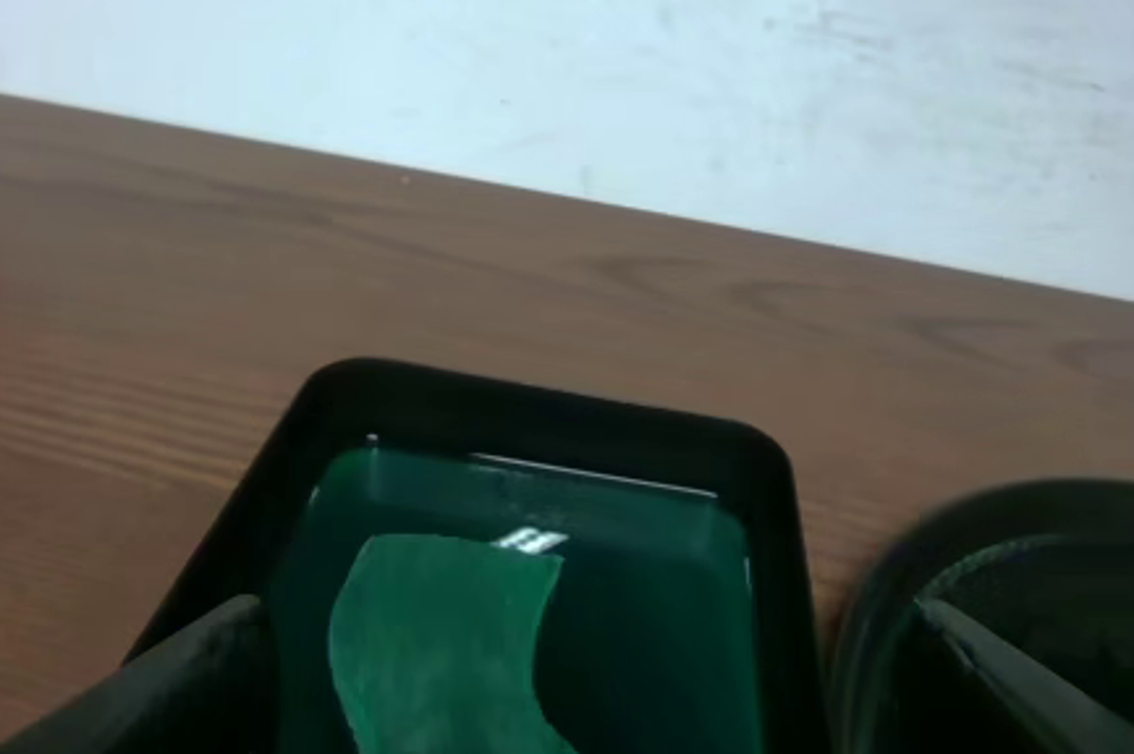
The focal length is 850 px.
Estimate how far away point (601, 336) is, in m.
0.459
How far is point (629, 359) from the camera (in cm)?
44.5
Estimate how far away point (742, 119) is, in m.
0.553
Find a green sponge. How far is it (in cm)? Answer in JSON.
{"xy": [464, 752], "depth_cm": 22.4}
